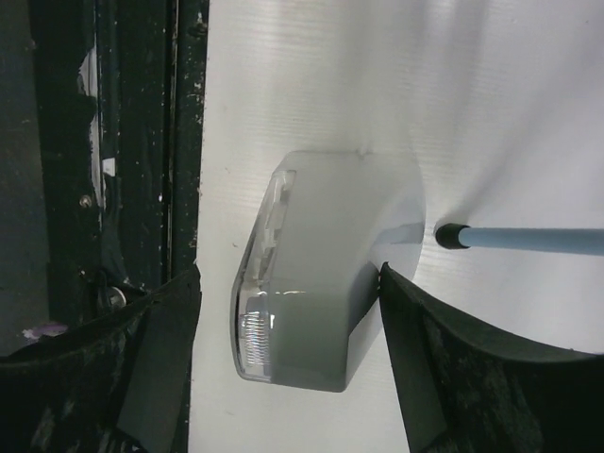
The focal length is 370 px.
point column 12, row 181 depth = 35.6 centimeters
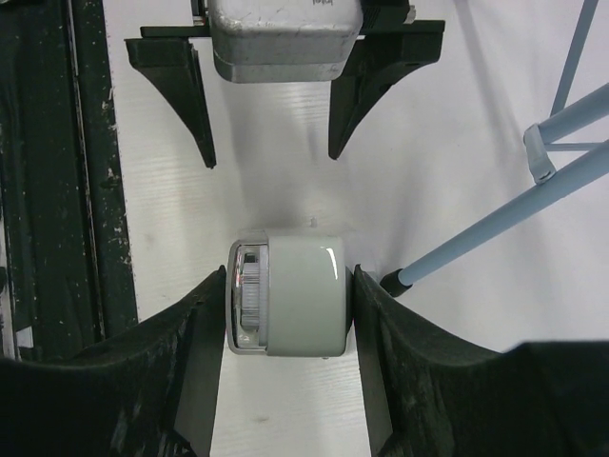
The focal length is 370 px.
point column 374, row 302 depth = 11.0 centimeters
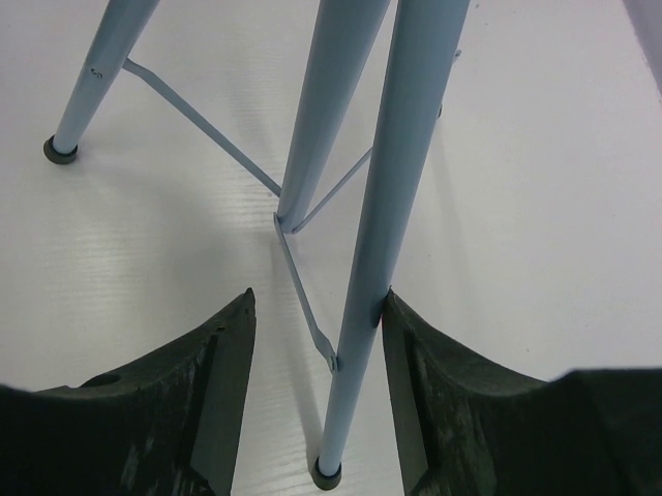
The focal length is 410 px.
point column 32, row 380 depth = 25.9 centimeters
